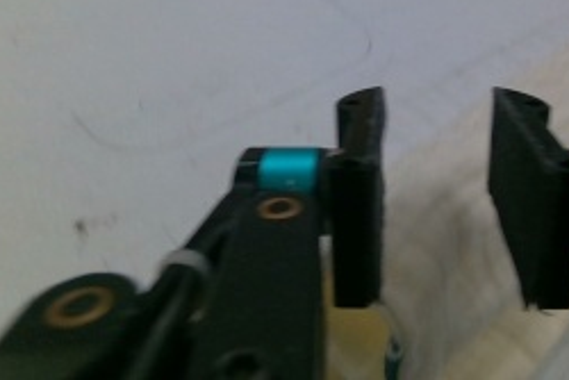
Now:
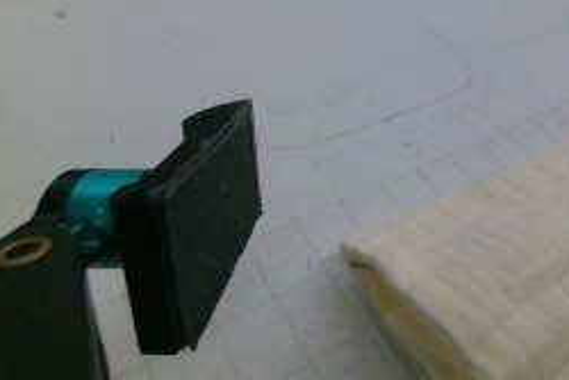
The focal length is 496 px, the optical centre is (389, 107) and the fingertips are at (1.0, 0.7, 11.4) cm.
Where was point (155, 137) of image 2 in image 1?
out of view
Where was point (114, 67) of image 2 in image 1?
out of view
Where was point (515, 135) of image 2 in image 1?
[416, 104]
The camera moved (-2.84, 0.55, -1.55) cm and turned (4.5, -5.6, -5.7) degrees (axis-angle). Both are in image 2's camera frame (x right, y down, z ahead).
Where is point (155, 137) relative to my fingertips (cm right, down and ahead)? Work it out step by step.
Match in image 1: out of view, so can't triangulate
Depth ≈ 20.4 cm
Right of the camera = (x - centre x) * depth / focal length = (155 - 389) * 20.4 / 496 = -9.6 cm
Down from the camera = (y - centre y) * depth / focal length = (137 - 107) * 20.4 / 496 = 1.2 cm
Offset = (right, down, depth) - fingertips = (-9.6, 1.2, 20.4) - (1.0, 0.7, 11.4) = (-10.6, 0.5, 9.0) cm
If I closed now, would that point be between the fingertips? no
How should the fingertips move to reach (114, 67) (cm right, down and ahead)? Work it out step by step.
Match in image 1: out of view, so can't triangulate
Depth ≈ 23.3 cm
Right of the camera = (x - centre x) * depth / focal length = (114 - 389) * 23.3 / 496 = -12.9 cm
Down from the camera = (y - centre y) * depth / focal length = (67 - 107) * 23.3 / 496 = -1.9 cm
Offset = (right, down, depth) - fingertips = (-12.9, -1.9, 23.3) - (1.0, 0.7, 11.4) = (-13.9, -2.6, 11.9) cm
If I closed now, would that point be between the fingertips? no
